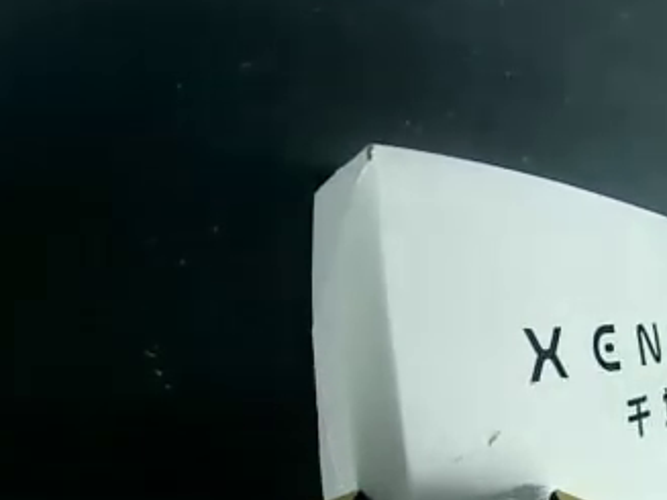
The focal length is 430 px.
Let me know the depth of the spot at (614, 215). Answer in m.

0.132 m

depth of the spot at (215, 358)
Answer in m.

0.128 m

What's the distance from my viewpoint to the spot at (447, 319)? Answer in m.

0.100 m

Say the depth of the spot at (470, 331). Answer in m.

0.101 m

